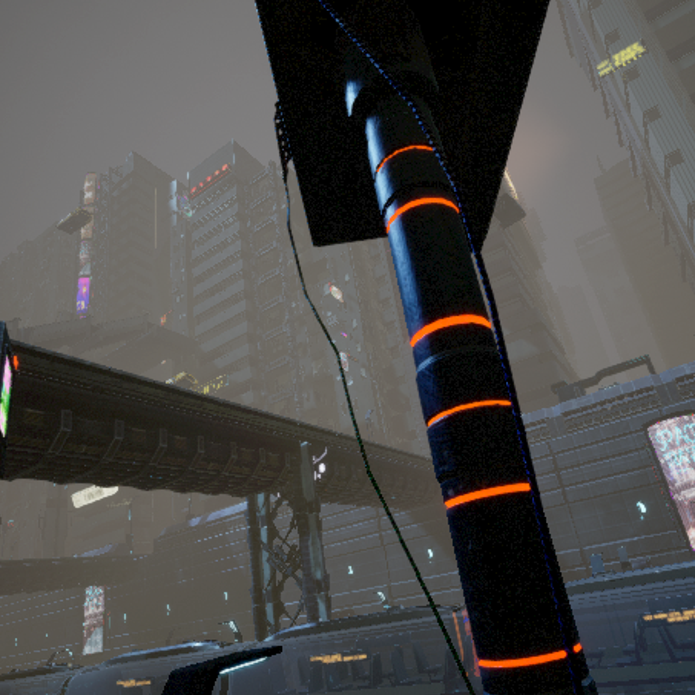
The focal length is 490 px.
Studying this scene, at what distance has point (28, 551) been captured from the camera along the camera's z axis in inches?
3194

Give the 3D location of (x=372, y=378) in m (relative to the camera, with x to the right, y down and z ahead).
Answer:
(2.77, 3.34, 51.06)

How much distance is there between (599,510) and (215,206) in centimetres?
6269

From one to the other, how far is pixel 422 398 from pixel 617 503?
91.1 ft

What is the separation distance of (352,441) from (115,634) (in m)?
36.5

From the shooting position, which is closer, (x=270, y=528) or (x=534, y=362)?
(x=270, y=528)

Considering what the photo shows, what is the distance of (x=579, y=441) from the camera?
25.9 metres

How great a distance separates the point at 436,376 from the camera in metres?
1.40

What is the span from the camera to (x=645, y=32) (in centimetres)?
5146

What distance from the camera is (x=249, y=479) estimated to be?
57.4 ft

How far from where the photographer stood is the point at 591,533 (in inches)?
956

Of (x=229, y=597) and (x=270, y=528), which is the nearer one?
(x=270, y=528)

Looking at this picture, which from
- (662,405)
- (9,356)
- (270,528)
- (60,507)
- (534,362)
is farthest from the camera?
(60,507)

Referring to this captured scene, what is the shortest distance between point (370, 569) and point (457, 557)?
108 ft

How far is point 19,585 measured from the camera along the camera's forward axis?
3651 centimetres

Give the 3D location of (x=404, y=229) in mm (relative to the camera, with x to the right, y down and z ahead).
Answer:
(196, -385, 1654)

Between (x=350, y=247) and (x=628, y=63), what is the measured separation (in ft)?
117

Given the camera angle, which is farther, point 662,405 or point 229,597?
point 229,597

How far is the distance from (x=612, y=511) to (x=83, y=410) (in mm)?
24415

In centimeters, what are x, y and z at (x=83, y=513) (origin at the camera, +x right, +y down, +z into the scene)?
(-3701, 2376, 7143)

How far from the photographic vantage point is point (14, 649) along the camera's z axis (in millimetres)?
50726

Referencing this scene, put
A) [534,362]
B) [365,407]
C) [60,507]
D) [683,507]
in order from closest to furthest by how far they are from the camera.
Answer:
[683,507] < [534,362] < [365,407] < [60,507]

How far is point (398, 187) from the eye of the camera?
1715 millimetres
